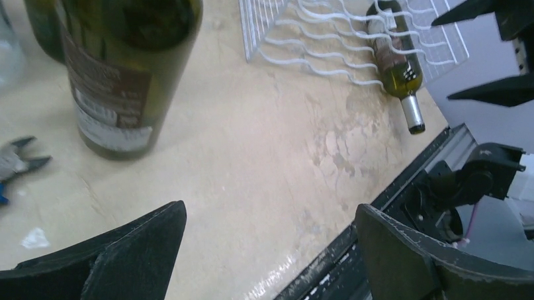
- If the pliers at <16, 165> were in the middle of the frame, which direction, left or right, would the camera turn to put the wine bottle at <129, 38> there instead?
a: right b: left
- a
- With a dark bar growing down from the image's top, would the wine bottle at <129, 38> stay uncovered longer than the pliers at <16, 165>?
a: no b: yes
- a
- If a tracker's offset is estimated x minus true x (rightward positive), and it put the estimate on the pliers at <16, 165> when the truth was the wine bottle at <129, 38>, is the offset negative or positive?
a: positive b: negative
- b
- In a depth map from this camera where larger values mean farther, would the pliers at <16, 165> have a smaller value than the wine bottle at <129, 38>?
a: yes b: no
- b
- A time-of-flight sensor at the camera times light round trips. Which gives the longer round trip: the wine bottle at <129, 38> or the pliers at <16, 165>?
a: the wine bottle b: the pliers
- b
